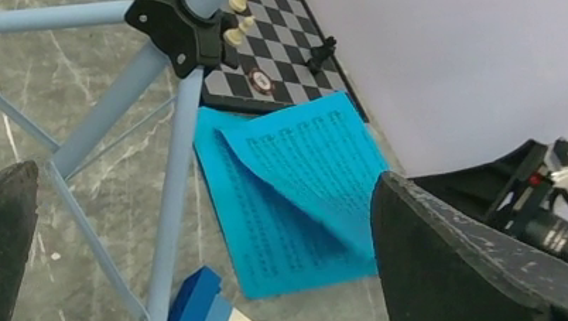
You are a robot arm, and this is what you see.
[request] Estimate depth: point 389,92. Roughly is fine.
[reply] 99 cm.
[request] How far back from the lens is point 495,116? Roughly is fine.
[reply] 89 cm.
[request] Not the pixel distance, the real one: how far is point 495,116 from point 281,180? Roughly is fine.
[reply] 36 cm.
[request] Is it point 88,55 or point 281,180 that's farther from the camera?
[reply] Point 281,180.
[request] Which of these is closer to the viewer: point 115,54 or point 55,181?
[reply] Point 55,181.
